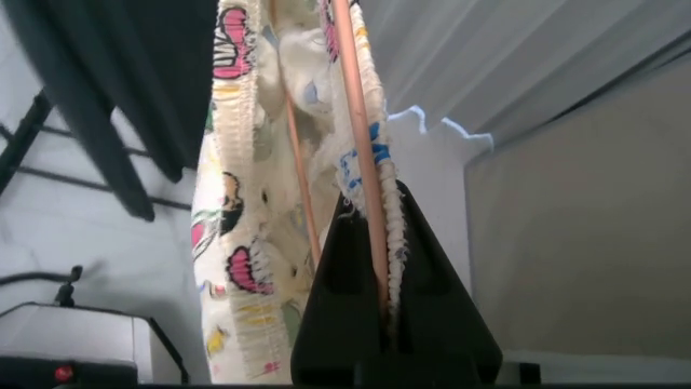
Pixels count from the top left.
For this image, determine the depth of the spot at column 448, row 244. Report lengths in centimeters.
approximately 142.4 cm
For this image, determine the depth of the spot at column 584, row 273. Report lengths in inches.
approximately 40.3 in
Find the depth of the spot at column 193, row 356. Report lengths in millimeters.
approximately 991 mm
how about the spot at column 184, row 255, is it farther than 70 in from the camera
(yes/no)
no
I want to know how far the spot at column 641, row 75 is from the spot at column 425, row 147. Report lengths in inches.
approximately 29.7 in
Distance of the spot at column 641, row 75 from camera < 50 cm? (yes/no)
no
